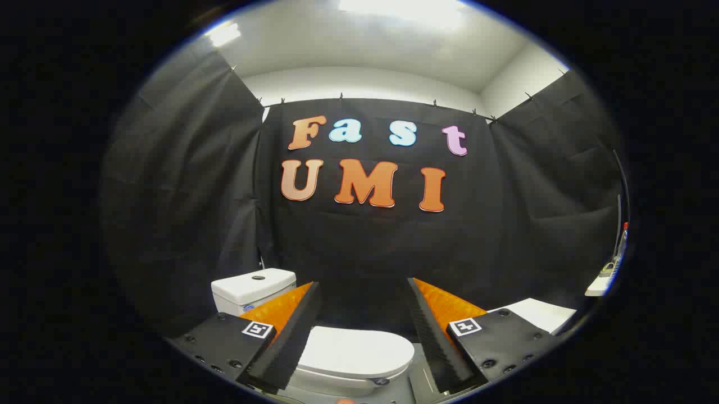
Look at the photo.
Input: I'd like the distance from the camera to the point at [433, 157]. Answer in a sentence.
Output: It's roughly 1.18 m from the lens.
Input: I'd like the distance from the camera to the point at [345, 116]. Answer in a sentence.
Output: It's roughly 1.25 m from the lens.
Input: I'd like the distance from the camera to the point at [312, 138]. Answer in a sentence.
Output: It's roughly 1.24 m from the lens.
